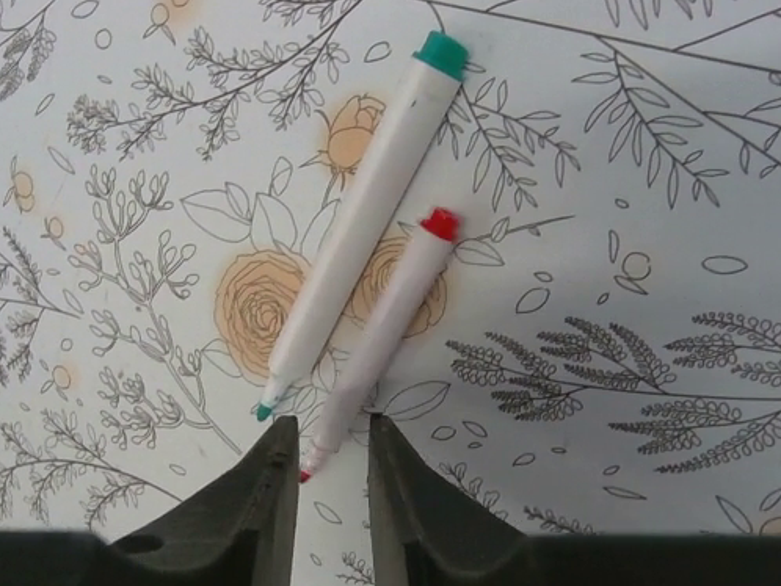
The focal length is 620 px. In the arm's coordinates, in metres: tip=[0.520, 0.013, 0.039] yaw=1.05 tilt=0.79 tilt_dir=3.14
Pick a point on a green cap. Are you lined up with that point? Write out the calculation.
Green cap: at (441, 54)
Spot straight below the gripper: (372, 406)
Error right in the image: about 0.020 m
Error up in the image: about 0.085 m
Image right, in the arm's axes = (cos(yaw), sin(yaw)) = (cos(1.05), sin(1.05)) = (0.498, 0.867)
Image up, in the arm's axes = (-sin(yaw), cos(yaw)) = (-0.867, 0.498)
Move = error right * image right + error up * image up = 0.020 * (0.498, 0.867) + 0.085 * (-0.867, 0.498) = (-0.064, 0.060) m
Goal = tip + move = (0.520, 0.013) + (-0.064, 0.060) = (0.456, 0.073) m
Length of the move = sqrt((-0.064)^2 + 0.060^2) = 0.088 m
Lined up (within 0.02 m)? 0.088 >= 0.02, so no
